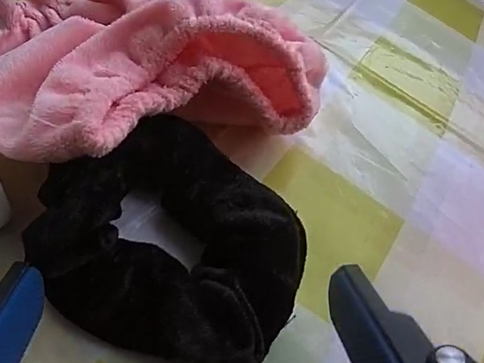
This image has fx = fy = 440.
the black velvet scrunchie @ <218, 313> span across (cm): 8.5
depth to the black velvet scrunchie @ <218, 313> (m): 0.113
